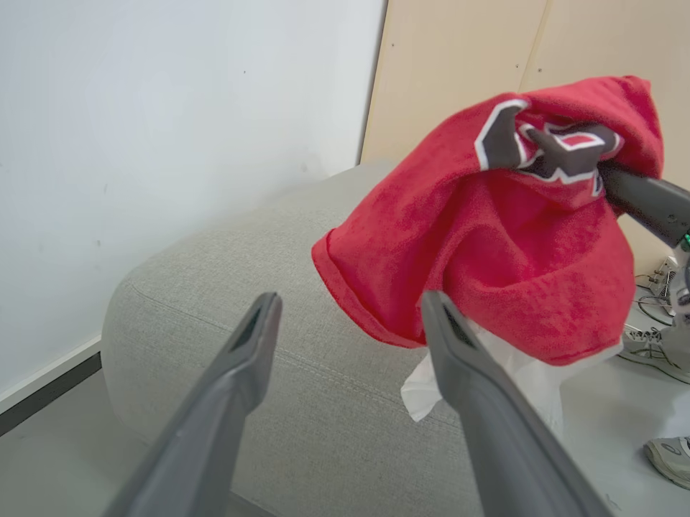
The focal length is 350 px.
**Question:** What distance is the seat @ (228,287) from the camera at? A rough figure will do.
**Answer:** Close to 41 cm.

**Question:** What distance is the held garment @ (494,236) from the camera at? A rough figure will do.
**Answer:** Close to 17 cm.

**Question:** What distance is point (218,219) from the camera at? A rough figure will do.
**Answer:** Close to 89 cm.

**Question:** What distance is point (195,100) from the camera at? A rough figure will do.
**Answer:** Close to 71 cm.

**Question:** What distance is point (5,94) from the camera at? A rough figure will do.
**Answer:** Close to 43 cm.

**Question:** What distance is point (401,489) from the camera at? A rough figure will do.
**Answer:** Close to 31 cm.

